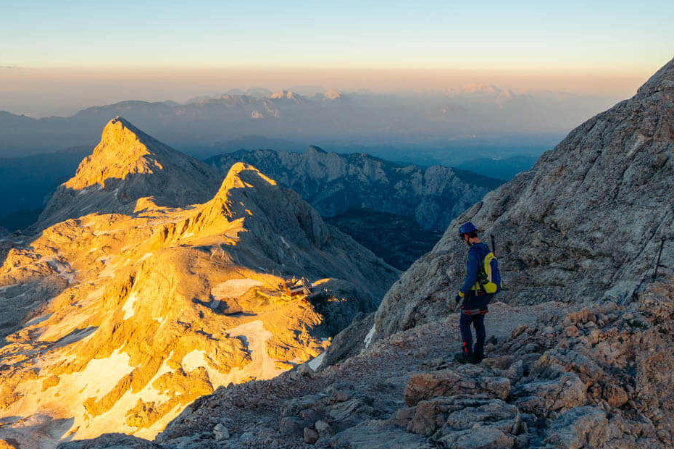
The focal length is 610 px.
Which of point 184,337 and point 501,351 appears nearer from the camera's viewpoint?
point 501,351

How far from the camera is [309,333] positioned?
42.4 meters

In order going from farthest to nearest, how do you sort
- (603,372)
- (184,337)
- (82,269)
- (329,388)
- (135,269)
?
(82,269), (135,269), (184,337), (329,388), (603,372)

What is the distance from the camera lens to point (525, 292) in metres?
17.3

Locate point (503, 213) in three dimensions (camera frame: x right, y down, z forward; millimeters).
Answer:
(5149, -311, 19630)

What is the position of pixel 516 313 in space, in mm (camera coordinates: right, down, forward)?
(4012, 2057, 14197)

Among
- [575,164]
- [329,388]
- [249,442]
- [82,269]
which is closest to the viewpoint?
[249,442]

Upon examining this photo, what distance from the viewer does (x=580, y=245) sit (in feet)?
54.1

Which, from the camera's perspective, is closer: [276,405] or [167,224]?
[276,405]

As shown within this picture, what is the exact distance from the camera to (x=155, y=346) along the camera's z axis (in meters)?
42.8

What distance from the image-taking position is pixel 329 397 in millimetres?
12026

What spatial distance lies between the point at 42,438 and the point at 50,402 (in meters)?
5.14

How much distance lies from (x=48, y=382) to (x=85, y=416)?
708 centimetres

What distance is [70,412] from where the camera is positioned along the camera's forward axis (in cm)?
4316

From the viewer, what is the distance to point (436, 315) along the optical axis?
61.7 ft

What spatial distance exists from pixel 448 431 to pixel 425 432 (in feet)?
3.85

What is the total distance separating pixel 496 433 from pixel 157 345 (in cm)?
3896

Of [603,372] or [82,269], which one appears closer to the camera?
[603,372]

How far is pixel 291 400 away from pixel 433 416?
13.4 feet

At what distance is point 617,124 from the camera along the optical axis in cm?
1761

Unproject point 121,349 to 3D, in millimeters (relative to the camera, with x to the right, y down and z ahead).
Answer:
(-17225, 9946, 46678)

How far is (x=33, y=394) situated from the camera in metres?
45.7

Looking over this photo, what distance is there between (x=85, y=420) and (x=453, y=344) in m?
36.0
